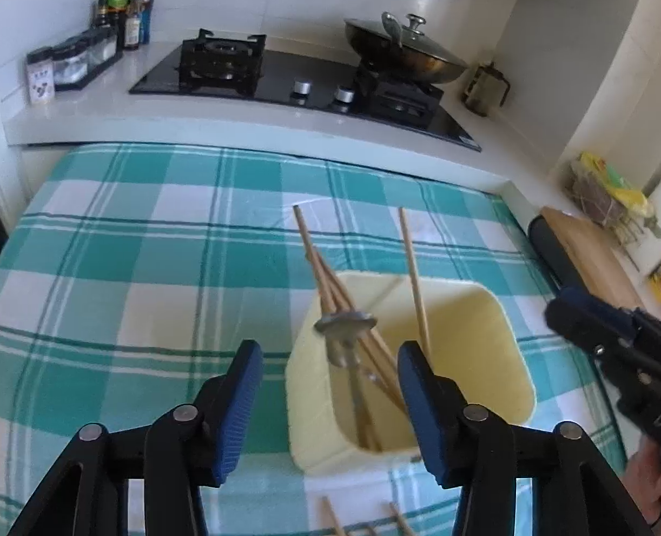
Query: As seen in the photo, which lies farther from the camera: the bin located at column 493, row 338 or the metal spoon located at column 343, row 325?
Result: bin
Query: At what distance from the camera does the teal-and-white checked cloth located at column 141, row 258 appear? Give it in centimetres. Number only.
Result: 33.4
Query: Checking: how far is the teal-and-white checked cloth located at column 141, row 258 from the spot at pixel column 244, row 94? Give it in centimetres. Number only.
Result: 37.4
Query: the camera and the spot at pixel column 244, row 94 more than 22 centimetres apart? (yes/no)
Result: yes
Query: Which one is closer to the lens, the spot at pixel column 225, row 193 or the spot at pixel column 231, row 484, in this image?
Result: spot at pixel column 231, row 484
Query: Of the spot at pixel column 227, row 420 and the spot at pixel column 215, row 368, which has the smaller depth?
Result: spot at pixel column 227, row 420
